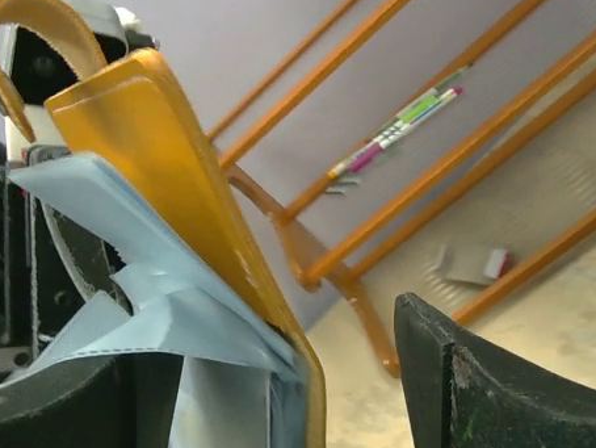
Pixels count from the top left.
[INFO] the surface at (16,365) distance from viewpoint: 21 cm
[INFO] measured depth of the surface at (500,427): 7 cm
[INFO] nearer the camera, the surface at (66,116) or the surface at (566,298): the surface at (66,116)
